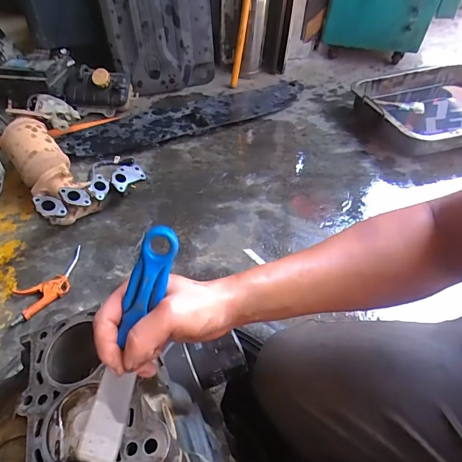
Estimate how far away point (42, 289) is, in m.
0.870
